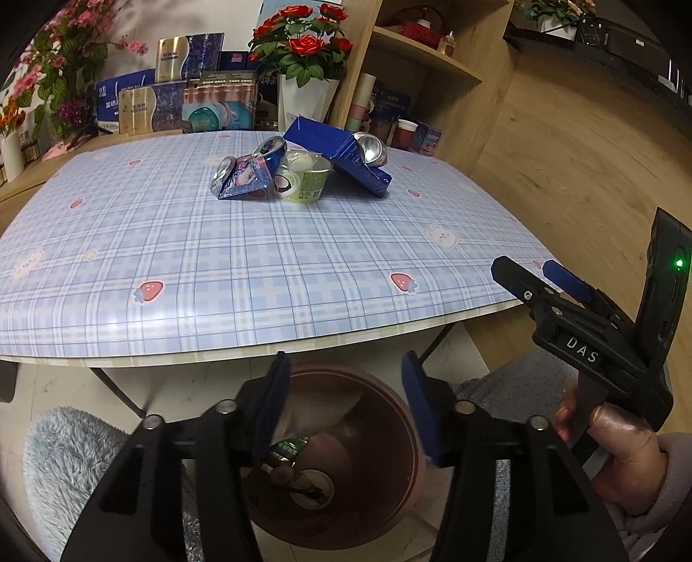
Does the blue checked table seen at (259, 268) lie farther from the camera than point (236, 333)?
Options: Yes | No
Yes
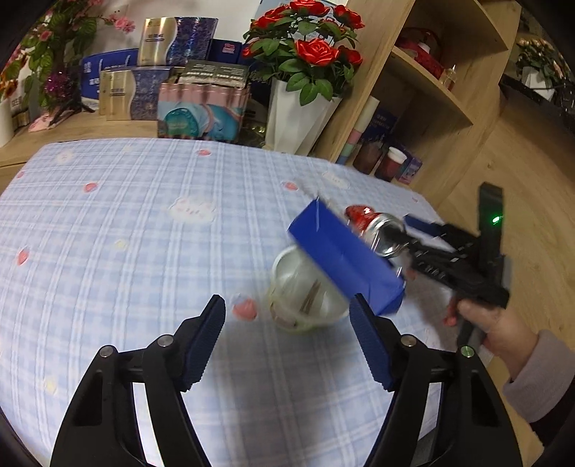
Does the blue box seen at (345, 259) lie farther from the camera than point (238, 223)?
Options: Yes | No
No
